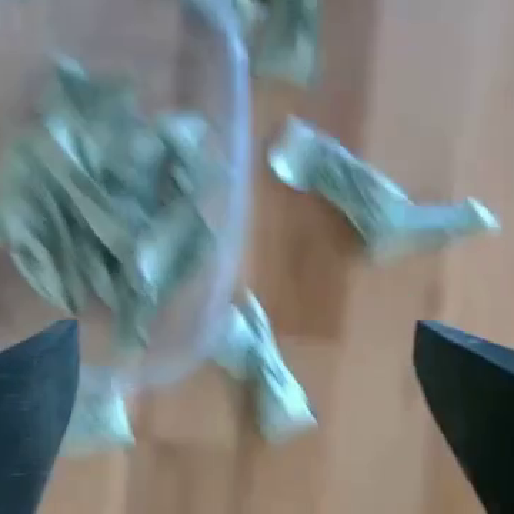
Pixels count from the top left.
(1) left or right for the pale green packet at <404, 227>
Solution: right
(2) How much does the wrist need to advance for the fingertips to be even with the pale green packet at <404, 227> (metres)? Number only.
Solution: 0.092
